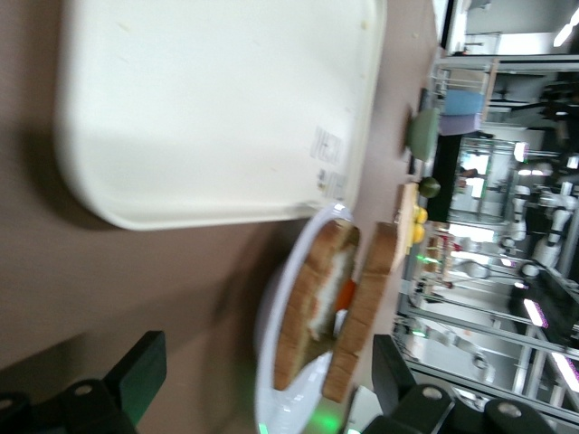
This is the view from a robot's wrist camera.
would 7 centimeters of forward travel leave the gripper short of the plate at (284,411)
yes
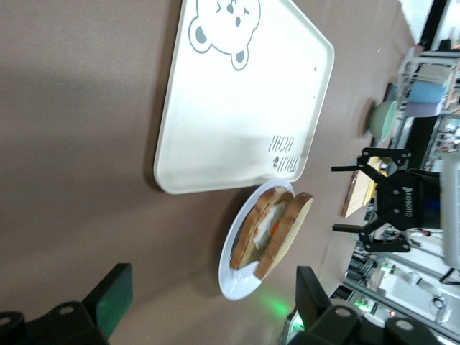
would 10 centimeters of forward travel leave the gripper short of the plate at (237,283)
yes
